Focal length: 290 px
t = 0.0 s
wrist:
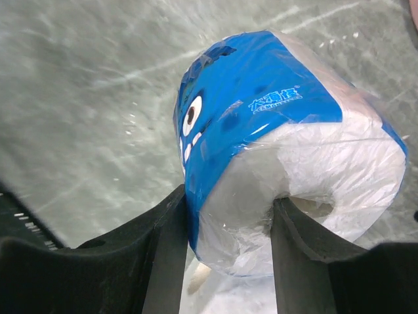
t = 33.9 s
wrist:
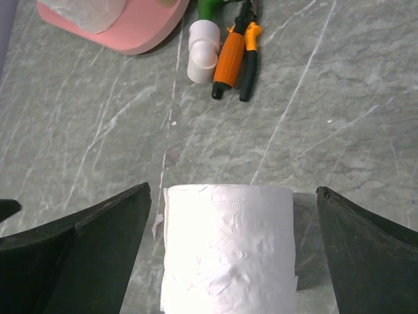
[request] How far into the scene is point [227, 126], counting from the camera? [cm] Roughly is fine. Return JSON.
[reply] {"answer_cm": 34}
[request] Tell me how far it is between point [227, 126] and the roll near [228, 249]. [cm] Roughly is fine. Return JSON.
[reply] {"answer_cm": 18}
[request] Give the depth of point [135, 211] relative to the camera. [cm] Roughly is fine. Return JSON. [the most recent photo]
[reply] {"answer_cm": 14}
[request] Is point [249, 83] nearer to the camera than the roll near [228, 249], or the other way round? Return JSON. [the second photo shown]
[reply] {"answer": "roll near [228, 249]"}
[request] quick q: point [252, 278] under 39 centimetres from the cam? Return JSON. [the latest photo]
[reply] {"answer": true}
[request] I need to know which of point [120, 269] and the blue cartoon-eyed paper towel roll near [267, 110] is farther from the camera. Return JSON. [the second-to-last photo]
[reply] {"answer": "blue cartoon-eyed paper towel roll near [267, 110]"}
